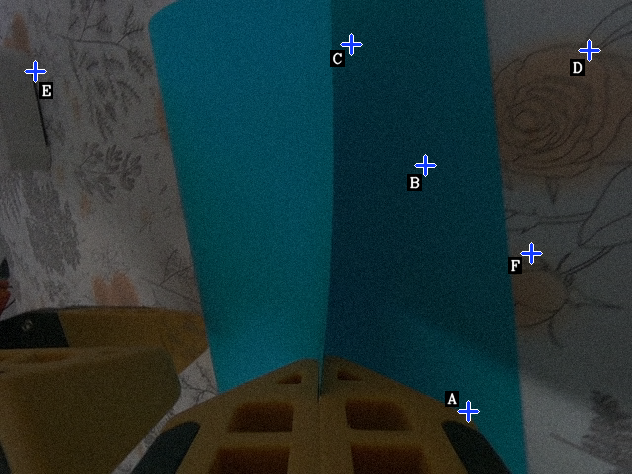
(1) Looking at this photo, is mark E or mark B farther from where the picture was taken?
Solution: mark E
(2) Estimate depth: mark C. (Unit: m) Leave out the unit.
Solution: 0.100
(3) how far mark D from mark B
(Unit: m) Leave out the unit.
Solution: 0.038
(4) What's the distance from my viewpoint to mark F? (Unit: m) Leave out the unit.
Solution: 0.086
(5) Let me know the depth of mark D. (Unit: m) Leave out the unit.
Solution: 0.073
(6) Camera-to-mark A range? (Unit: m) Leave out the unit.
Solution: 0.101
